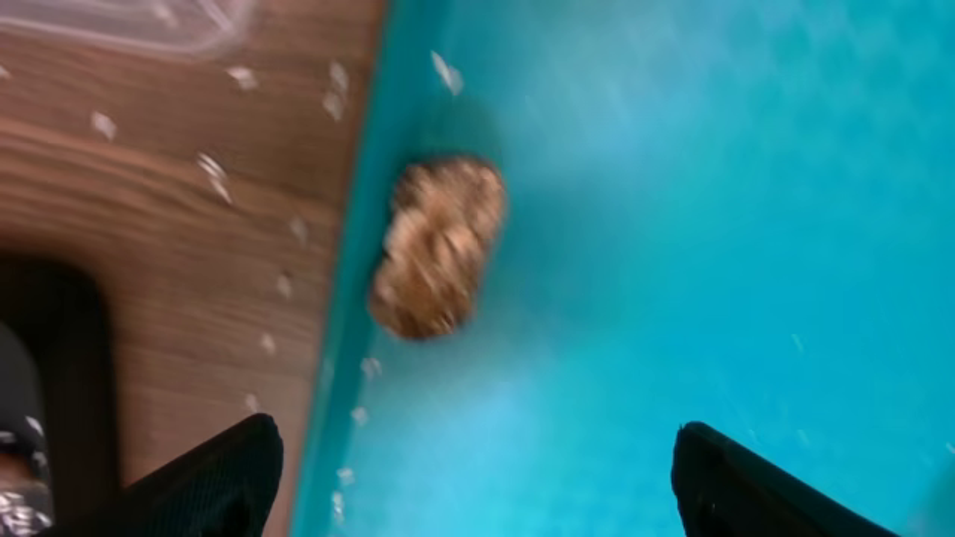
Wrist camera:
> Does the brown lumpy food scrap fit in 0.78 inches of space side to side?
No.
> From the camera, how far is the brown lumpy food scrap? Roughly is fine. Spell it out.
Six inches.
